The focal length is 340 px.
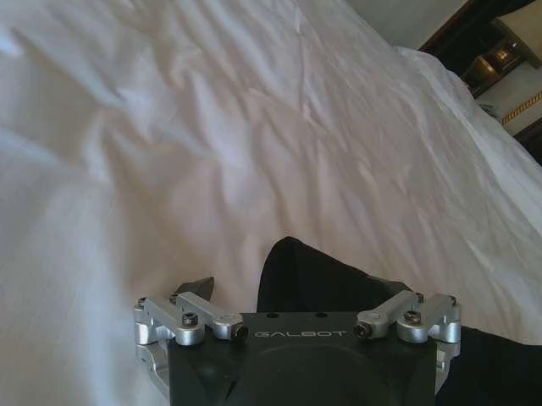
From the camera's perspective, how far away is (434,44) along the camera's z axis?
10.741 ft

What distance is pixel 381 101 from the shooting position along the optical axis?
696 mm

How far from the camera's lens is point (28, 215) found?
16.2 centimetres

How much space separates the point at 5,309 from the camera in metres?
0.136

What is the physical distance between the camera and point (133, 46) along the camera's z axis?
277 millimetres

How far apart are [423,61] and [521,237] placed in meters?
1.092

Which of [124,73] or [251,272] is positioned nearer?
[251,272]

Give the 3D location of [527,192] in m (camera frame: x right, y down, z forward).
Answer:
(0.769, -0.047, 1.002)

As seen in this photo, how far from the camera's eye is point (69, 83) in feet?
0.718

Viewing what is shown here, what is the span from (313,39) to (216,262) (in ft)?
1.883

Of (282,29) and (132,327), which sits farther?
(282,29)

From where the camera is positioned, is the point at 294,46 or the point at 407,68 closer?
the point at 294,46

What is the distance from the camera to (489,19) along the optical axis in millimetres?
2994

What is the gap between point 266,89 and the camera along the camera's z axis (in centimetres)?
40.4

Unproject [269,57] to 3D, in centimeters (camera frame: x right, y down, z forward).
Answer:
(-0.5, -20.4, 45.0)

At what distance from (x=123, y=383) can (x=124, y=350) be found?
1.4 centimetres

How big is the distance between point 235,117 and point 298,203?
98 mm

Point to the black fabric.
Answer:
(309,274)
